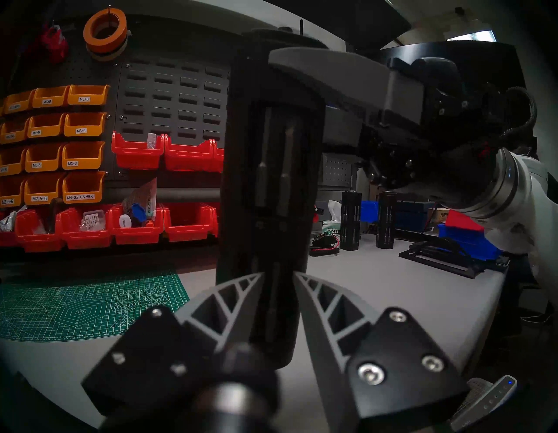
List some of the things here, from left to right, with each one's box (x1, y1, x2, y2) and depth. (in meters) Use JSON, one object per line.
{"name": "red plastic bin", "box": [56, 204, 113, 249], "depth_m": 0.352}
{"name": "clear plastic bag", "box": [80, 210, 106, 231], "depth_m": 0.418}
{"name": "red plastic bin", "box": [105, 204, 164, 245], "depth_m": 0.407}
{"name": "red plastic bin", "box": [111, 131, 168, 170], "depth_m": 0.395}
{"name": "red plastic bin", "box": [163, 202, 216, 242], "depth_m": 0.582}
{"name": "red plastic bin", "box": [165, 136, 218, 172], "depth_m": 0.472}
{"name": "red plastic bin", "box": [204, 202, 220, 237], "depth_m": 0.612}
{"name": "red plastic bin", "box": [212, 142, 224, 173], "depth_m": 0.495}
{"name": "blue plastic bin", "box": [361, 201, 378, 223], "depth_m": 0.831}
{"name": "blue plastic bin", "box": [438, 224, 502, 260], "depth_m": 0.516}
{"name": "red plastic bin", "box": [445, 210, 484, 232], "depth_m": 0.570}

